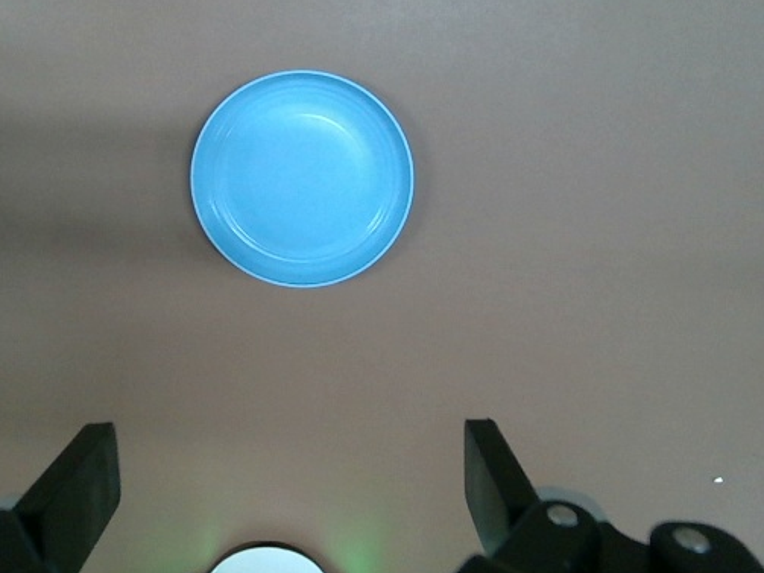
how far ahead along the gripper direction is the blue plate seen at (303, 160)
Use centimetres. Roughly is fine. roughly 38 centimetres
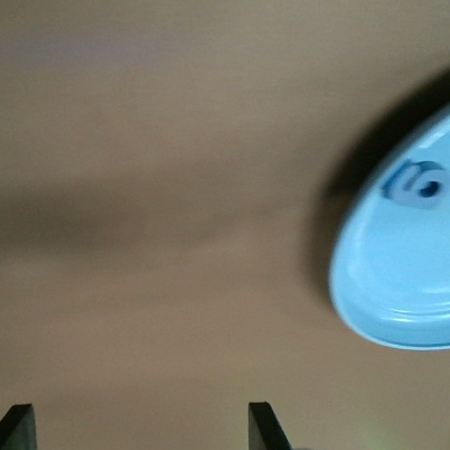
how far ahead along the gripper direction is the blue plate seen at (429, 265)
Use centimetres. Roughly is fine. roughly 11 centimetres
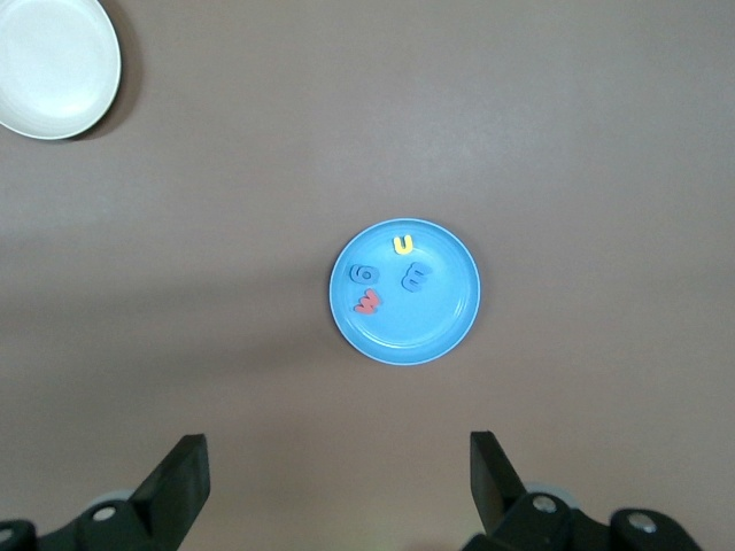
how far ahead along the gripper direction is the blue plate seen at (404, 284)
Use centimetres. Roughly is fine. roughly 44 centimetres
